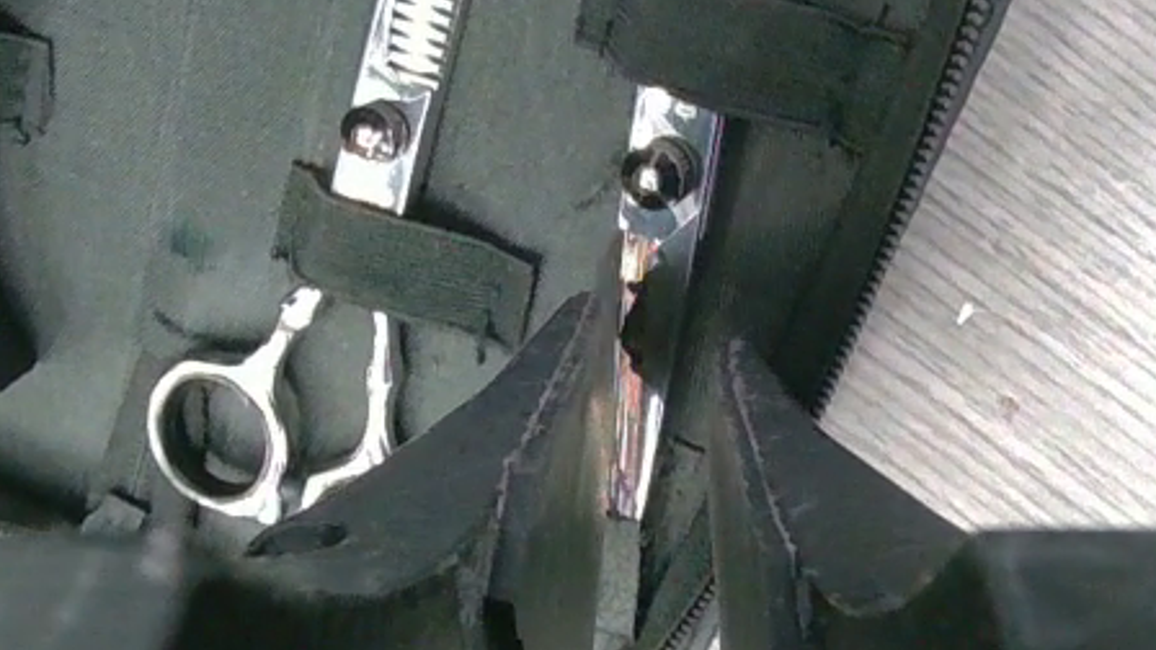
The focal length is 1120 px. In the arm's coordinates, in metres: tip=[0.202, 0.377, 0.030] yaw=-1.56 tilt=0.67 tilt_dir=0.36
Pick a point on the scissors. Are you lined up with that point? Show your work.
Scissors: pixel (669, 168)
Spot straight below the gripper: (644, 358)
Error right in the image ~ 0.004 m
Error up in the image ~ 0.026 m
Image right, in the arm's axes = (cos(yaw), sin(yaw)) = (cos(-1.56), sin(-1.56)) = (0.011, -1.000)
Image up, in the arm's axes = (-sin(yaw), cos(yaw)) = (1.000, 0.011)
Move = error right * image right + error up * image up = 0.004 * (0.011, -1.000) + 0.026 * (1.000, 0.011) = (0.026, -0.004) m
Target = tip + move = (0.202, 0.377) + (0.026, -0.004) = (0.228, 0.373) m
Length of the move = sqrt(0.026**2 + (-0.004)**2) = 0.026 m
Lined up (within 0.02 m)? 0.026 >= 0.02, so no
